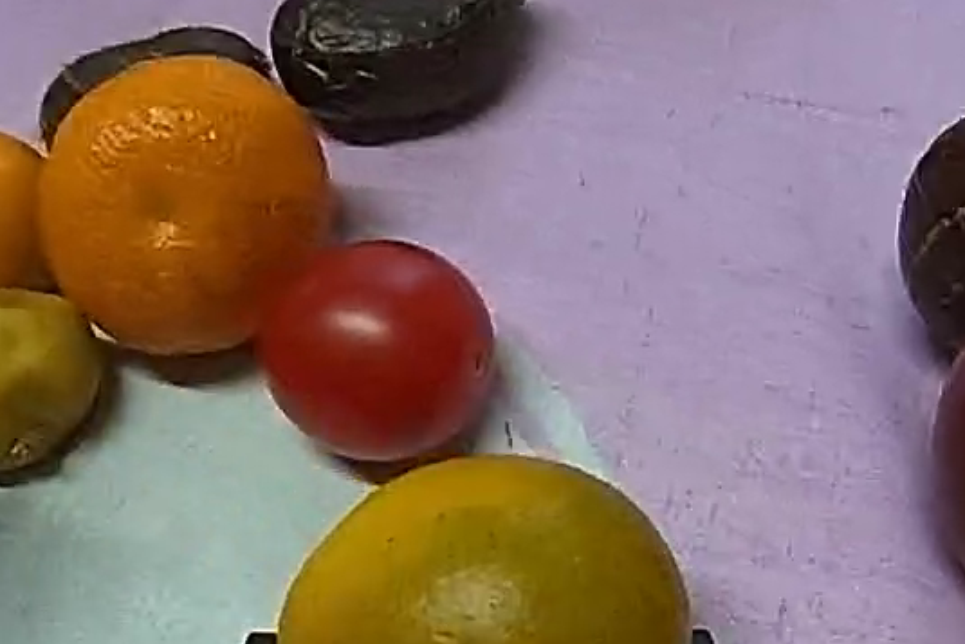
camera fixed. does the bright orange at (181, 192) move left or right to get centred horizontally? right
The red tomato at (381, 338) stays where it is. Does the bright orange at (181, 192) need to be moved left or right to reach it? right
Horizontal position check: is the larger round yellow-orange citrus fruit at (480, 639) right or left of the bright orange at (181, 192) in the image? right
